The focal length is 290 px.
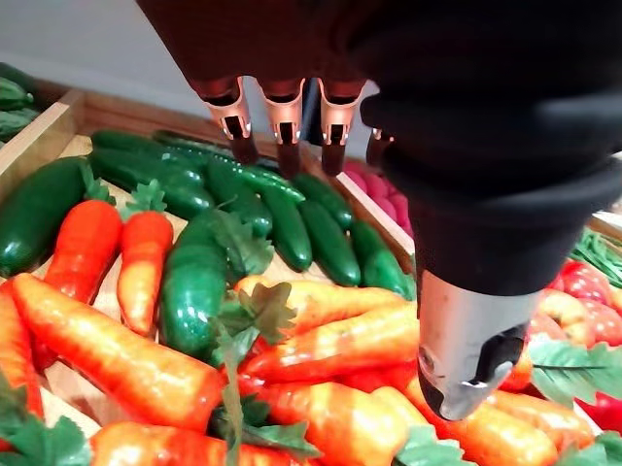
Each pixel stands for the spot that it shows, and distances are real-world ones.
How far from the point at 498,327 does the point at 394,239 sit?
0.967 ft

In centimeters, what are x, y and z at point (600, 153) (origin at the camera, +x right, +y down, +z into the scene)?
(4.4, -1.4, 4.6)

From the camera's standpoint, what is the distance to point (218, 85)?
107mm

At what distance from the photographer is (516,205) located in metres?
0.048

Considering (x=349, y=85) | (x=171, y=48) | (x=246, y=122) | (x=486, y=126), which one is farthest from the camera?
(x=246, y=122)

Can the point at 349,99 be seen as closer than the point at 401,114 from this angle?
No

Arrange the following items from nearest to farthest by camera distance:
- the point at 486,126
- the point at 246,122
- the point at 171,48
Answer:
the point at 486,126 < the point at 171,48 < the point at 246,122

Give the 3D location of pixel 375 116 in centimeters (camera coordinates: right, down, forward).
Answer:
(1.2, -2.7, 6.2)

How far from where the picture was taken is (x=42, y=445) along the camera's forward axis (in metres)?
0.076

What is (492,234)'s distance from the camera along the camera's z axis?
52 mm

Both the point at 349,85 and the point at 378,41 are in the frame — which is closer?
the point at 378,41

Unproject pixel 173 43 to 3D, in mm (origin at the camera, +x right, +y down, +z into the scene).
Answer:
(-40, -55, 81)

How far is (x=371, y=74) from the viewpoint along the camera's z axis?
0.059 metres

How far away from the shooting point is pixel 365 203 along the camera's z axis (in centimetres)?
40.6

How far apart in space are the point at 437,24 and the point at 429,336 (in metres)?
0.063

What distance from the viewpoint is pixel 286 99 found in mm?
135

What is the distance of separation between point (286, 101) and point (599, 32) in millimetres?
121

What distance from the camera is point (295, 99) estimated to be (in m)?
0.141

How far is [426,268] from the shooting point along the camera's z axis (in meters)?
0.065

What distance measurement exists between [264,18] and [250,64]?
2.0cm

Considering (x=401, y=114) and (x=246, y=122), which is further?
(x=246, y=122)

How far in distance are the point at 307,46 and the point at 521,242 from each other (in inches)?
2.54
